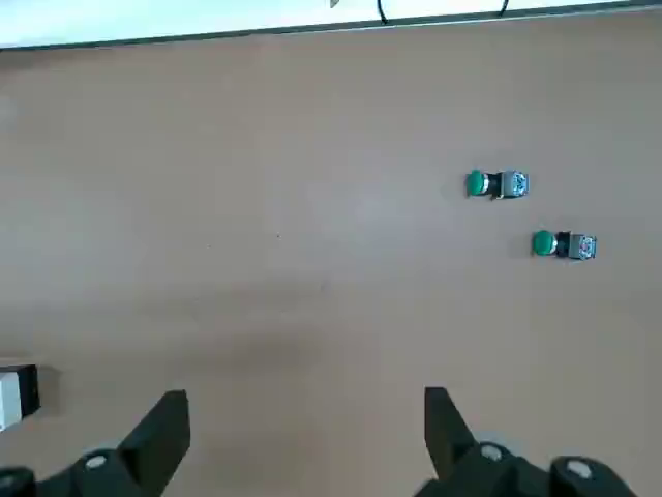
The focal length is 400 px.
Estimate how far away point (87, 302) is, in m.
0.596
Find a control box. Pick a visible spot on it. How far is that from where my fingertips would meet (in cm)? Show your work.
Where the fingertips would meet: pixel (310, 390), depth ≈ 15.6 cm
Control box: pixel (16, 393), depth ≈ 55.9 cm
Ahead = object depth - fingertip depth = 55.9 - 15.6 = 40.3 cm
Right of the fingertips ≈ -43.6 cm
Down from the fingertips ≈ 14.7 cm
Straight-line distance = √(ahead² + right² + down²) = √(40.3² + (-43.6)² + 14.7²) = 61.2 cm
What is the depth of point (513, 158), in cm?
59.8
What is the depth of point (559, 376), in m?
0.604
